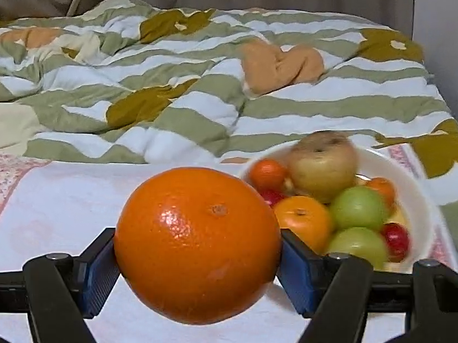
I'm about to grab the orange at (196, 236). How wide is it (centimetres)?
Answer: 5.0 cm
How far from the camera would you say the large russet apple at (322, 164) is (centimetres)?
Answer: 36.7 cm
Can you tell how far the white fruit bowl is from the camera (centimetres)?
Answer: 34.8 cm
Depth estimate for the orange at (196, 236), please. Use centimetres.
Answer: 11.3 cm
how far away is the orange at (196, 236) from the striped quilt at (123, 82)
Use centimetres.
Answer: 92.8 cm
